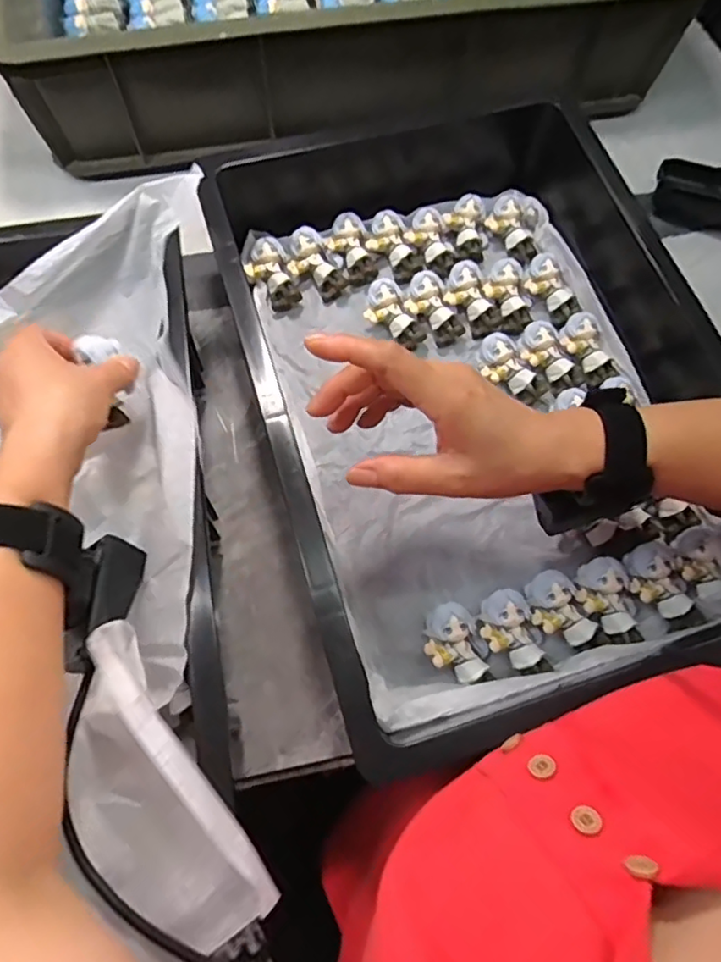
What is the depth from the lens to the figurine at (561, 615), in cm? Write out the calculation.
Edge pixels: (537, 575), (584, 649)
Actual size across the view ≈ 6.1 cm
Size in the image = sqrt((584 - 537)^2 + (649 - 575)^2) = 88 px
Focal length ≈ 600 px
Depth = focal length * actual size / size in the image = 600 * 6.1 / 88 = 41.6 cm
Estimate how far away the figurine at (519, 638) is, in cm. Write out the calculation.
Edge pixels: (497, 590), (531, 674)
Actual size across the view ≈ 6.2 cm
Size in the image = sqrt((531 - 497)^2 + (674 - 590)^2) = 91 px
Depth = focal length * actual size / size in the image = 600 * 6.2 / 91 = 40.9 cm
